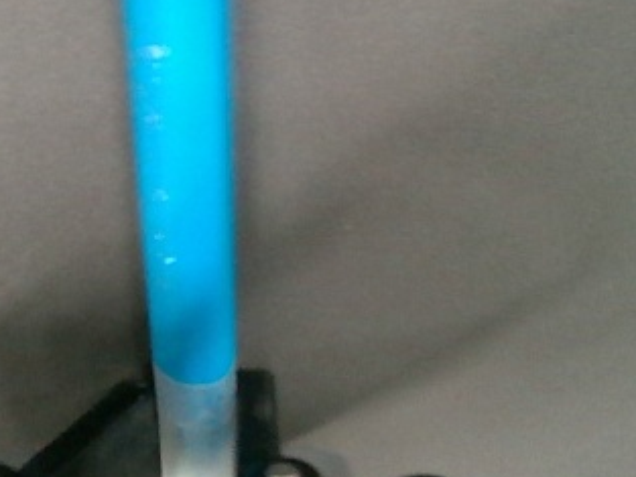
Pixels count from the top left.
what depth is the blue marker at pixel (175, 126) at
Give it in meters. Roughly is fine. I'd say 0.11 meters.
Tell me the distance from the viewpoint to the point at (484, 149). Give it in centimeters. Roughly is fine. The depth is 15 centimeters.
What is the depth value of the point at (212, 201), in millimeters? 121 millimeters or so.
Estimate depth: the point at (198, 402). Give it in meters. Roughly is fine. I'd estimate 0.14 meters.
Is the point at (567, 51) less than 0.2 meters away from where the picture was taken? yes
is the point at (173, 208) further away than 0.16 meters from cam no
